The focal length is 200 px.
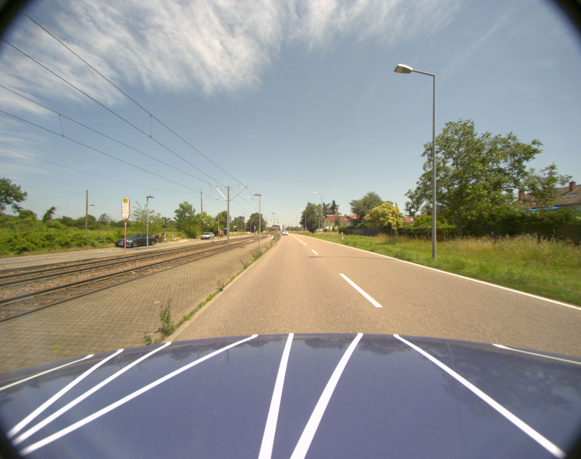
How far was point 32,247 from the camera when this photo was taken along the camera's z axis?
47.6ft

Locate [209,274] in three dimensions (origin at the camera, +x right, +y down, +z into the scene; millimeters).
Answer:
(-3028, 1562, 7526)

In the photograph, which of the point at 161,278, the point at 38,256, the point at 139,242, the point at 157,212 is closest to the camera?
the point at 161,278

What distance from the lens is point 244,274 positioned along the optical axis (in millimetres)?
7815

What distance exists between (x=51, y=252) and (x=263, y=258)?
662 inches

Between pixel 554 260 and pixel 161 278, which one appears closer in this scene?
pixel 161 278

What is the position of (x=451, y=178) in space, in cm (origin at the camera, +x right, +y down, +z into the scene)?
(1335, -446, 1708)

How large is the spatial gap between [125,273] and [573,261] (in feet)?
57.1

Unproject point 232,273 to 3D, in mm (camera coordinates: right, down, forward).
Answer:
(-2199, 1579, 7636)

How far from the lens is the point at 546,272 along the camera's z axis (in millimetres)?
6738

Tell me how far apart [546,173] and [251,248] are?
22.8m

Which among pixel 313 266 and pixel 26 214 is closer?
pixel 313 266

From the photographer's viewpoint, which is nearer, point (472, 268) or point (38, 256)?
point (472, 268)

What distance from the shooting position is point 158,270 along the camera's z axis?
9499 mm

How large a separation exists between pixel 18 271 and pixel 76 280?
2866 mm

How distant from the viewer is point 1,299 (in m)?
5.39

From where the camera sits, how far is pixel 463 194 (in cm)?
1710

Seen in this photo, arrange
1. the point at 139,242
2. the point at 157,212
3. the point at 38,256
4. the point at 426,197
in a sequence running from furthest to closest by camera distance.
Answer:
the point at 157,212
the point at 139,242
the point at 426,197
the point at 38,256

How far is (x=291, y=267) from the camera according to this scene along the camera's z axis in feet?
30.2

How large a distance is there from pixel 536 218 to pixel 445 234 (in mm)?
8339

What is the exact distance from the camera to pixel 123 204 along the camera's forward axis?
14339 millimetres

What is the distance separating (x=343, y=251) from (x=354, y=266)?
6.19 m

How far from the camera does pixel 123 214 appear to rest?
1438 centimetres
